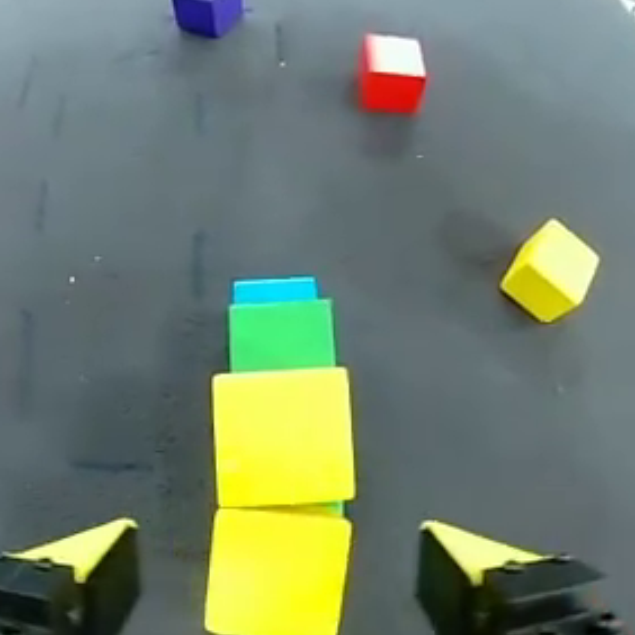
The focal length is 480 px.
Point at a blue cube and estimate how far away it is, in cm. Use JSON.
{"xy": [273, 289], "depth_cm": 17.2}
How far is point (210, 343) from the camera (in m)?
0.20
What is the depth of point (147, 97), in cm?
23.2
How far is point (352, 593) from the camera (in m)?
0.18
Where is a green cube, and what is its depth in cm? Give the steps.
Pixel: (282, 334)
Endpoints: (231, 339), (332, 333)
Apparent span = √((332 − 231)² + (339 − 333)²) = 101 px
Actual span ≈ 3.0 cm
Depth = focal length × actual span ÷ apparent span = 480 × 3.0 ÷ 101 = 14.3 cm
